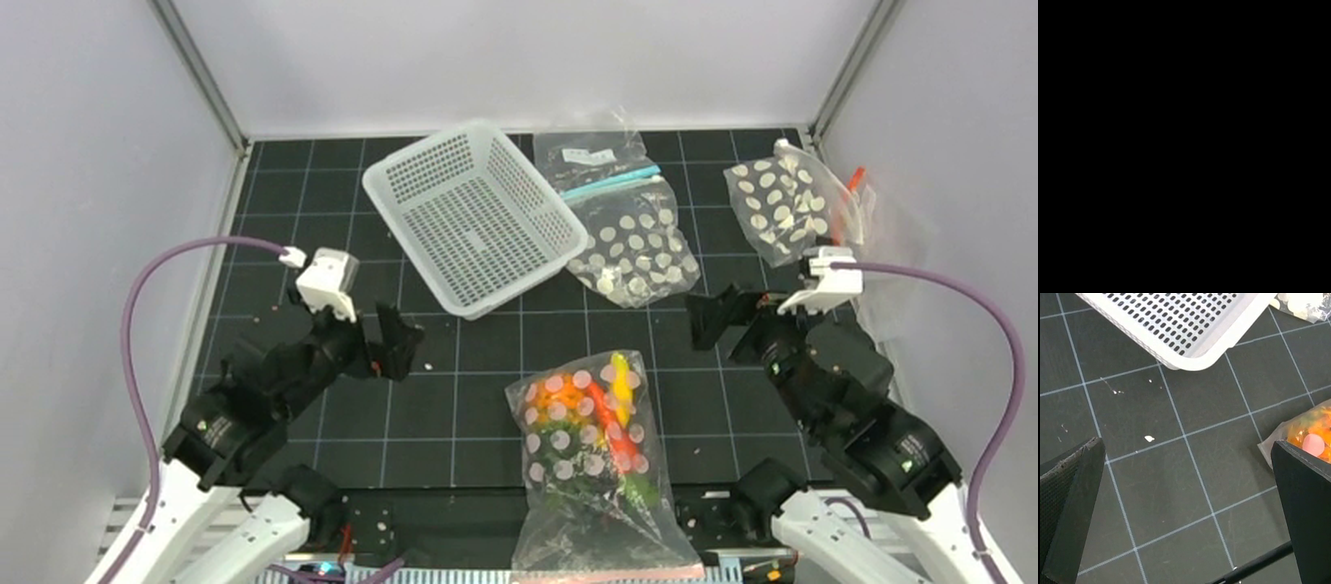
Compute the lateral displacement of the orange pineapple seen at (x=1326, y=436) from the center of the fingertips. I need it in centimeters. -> 15.4 right
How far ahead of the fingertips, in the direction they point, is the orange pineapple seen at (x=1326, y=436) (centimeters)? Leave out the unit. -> 10.5
